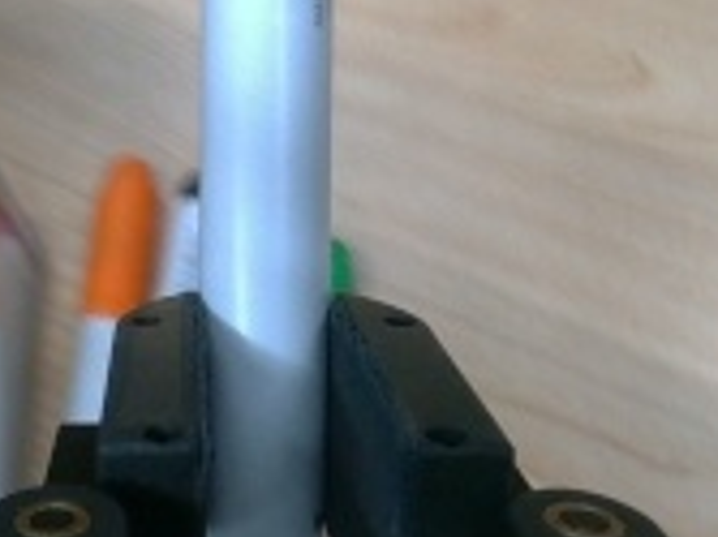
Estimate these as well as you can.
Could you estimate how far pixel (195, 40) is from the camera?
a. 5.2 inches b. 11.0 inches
b

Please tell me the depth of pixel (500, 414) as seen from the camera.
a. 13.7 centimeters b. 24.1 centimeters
b

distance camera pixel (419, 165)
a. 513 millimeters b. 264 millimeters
b

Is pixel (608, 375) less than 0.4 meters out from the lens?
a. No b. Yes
b

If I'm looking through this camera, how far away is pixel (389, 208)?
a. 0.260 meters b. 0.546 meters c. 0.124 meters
a

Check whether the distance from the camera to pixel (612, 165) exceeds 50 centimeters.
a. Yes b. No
b

